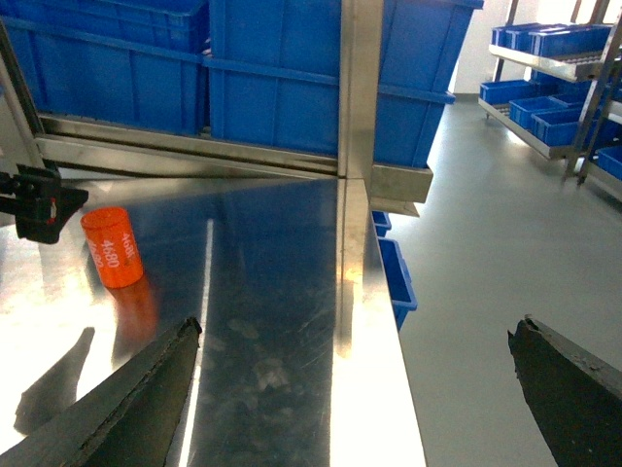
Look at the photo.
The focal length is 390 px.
Measured from the camera, point (246, 108) is 76cm away.
Measured from the camera, point (357, 66) is 64cm away.
Point (254, 407) appears at a camera distance of 32cm.
The range from the camera to point (88, 71) is 78cm.
In camera coordinates, point (218, 77) has a depth of 73cm.
The distance from the camera to point (380, 199) is 83cm.
